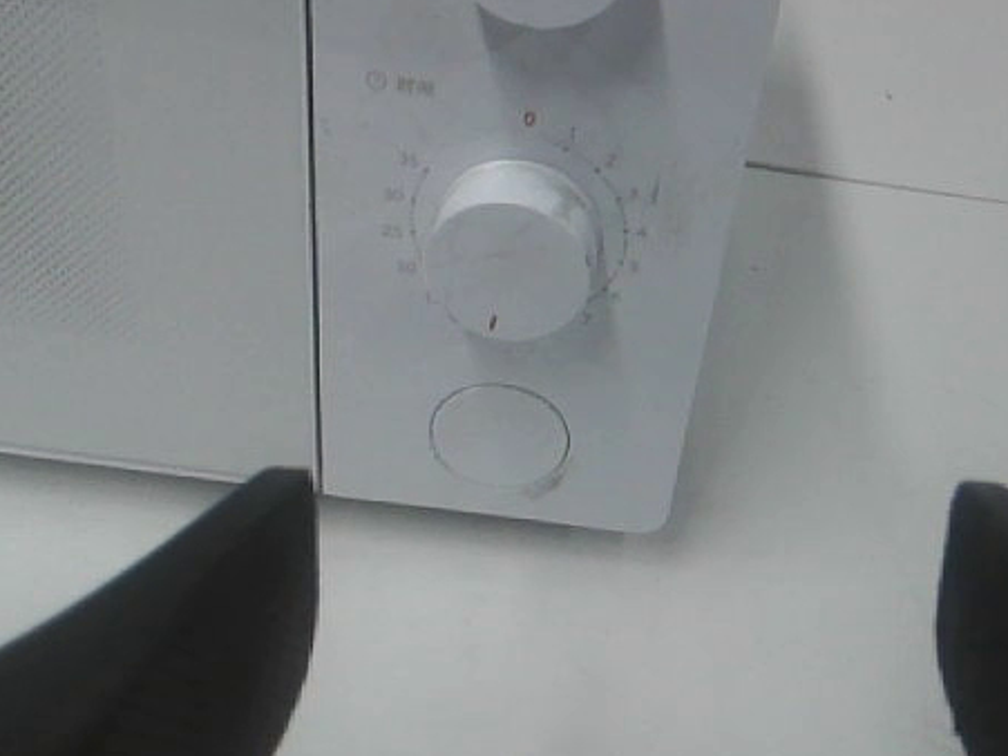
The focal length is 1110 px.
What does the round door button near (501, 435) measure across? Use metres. It's about 0.034 m across.
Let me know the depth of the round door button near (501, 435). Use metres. Somewhere near 0.280 m.
